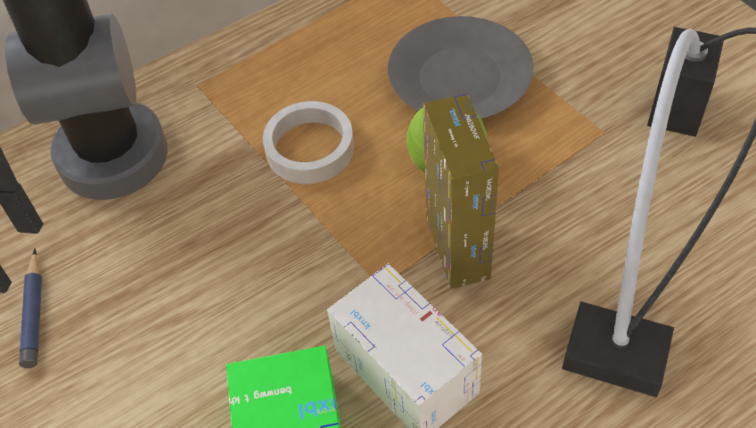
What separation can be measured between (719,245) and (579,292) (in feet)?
0.488

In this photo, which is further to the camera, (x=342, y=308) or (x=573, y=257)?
(x=573, y=257)

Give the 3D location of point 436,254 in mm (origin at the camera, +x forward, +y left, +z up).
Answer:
(904, -58, -40)

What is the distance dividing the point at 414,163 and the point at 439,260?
0.409ft

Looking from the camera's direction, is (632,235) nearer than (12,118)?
Yes

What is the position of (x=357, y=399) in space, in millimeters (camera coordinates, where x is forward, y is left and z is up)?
(819, 18, -166)

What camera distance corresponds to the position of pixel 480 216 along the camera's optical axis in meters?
0.791

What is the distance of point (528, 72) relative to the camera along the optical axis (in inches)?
39.85

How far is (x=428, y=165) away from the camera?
2.749 ft

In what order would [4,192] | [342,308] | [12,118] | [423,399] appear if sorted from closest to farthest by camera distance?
[4,192], [423,399], [342,308], [12,118]

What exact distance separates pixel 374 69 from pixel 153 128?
0.260 m

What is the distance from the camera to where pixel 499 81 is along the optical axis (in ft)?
3.371

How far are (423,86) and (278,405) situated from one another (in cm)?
42.8

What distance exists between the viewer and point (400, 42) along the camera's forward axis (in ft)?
3.447

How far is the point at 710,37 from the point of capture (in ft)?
3.072

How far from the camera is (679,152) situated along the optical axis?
96.0cm

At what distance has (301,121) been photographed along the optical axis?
1.010 metres

